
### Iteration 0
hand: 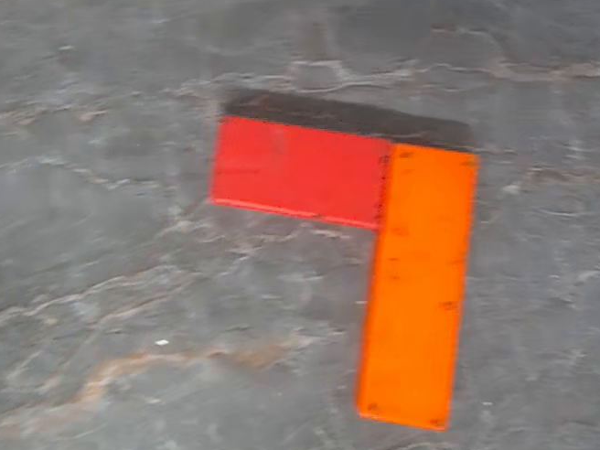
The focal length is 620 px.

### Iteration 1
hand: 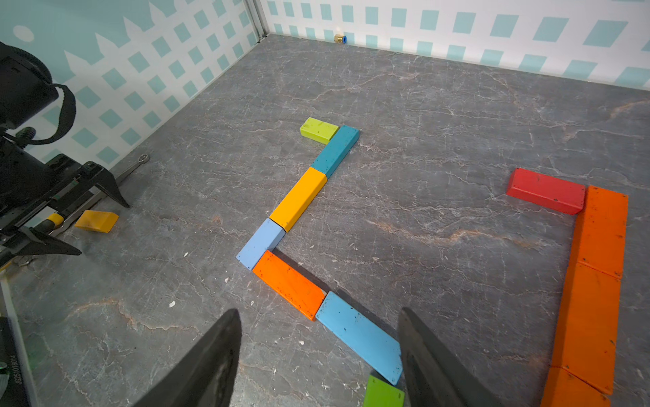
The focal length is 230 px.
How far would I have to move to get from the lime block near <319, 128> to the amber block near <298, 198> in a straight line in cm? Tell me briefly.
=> I'd say 12.4 centimeters.
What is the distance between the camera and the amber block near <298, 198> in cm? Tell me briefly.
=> I'd say 30.6 centimeters.
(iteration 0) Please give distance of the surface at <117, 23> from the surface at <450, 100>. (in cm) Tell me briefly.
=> About 13.2 centimeters, straight-line.
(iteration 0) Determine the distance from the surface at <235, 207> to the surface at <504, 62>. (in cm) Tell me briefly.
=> Straight line: 11.6 centimeters.
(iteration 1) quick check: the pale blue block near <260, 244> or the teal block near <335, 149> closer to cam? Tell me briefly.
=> The closer one is the pale blue block.
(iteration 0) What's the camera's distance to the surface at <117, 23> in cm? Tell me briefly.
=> Looks like 23.0 centimeters.
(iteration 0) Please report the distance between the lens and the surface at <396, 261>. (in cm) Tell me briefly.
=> Looks like 23.2 centimeters.
